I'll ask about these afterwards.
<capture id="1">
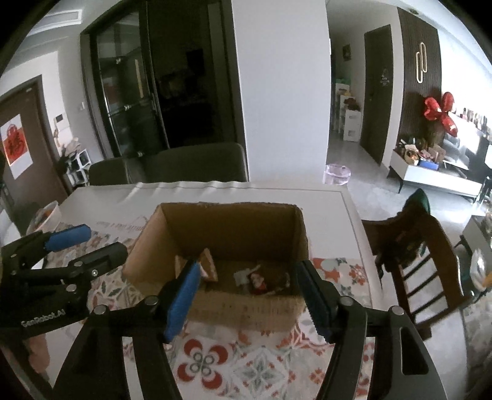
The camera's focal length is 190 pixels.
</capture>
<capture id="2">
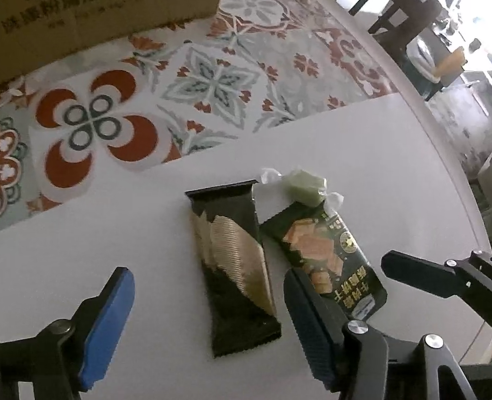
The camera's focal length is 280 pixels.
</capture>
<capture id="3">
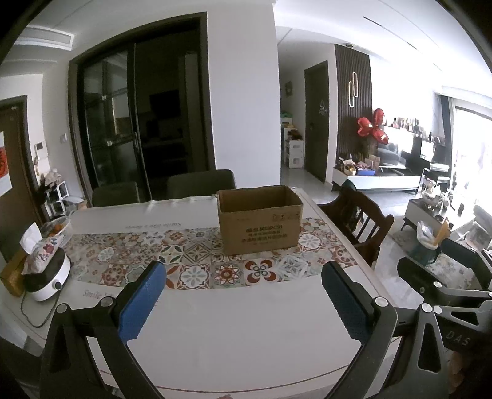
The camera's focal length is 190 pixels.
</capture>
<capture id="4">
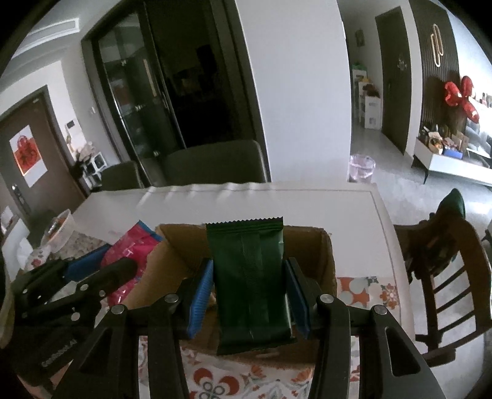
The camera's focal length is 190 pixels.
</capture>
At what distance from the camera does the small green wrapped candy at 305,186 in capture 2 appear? 6.5 inches
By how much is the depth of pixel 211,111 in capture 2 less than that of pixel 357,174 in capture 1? 72.4 inches
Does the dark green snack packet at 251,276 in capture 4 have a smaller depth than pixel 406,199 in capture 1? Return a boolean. True
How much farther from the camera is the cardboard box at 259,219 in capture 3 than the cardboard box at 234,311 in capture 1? 11.7 inches
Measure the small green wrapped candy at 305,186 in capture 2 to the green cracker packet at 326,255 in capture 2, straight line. 1.6 inches
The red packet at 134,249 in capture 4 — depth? 5.2 inches
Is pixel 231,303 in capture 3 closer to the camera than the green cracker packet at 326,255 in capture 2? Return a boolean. False
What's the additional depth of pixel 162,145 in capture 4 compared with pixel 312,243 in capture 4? 53.4 inches
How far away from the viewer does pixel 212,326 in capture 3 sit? 13.5 inches
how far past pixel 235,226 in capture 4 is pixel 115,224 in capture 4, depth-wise 17.4 inches
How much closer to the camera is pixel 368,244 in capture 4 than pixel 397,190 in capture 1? 53.7 inches
